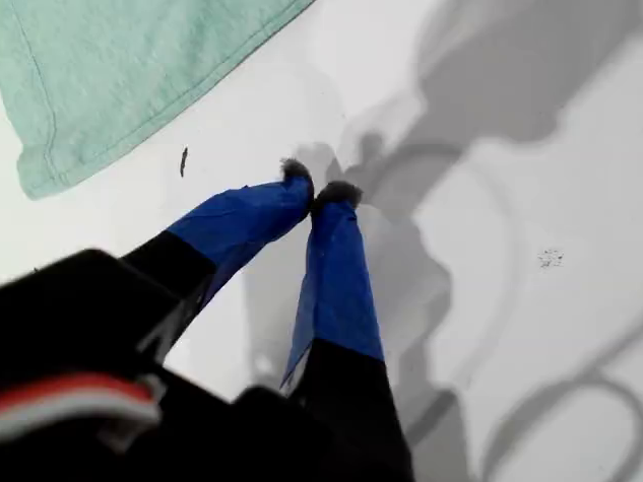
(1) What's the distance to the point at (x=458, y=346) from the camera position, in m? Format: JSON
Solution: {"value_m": 0.192}
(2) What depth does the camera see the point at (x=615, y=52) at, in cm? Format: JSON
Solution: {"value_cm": 15.1}
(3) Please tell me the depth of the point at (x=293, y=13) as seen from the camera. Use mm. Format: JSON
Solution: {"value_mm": 181}
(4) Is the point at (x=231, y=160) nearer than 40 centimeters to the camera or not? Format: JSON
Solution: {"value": true}
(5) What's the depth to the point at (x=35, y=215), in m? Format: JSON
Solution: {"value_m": 0.267}
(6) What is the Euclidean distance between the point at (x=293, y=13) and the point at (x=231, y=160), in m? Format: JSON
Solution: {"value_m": 0.062}
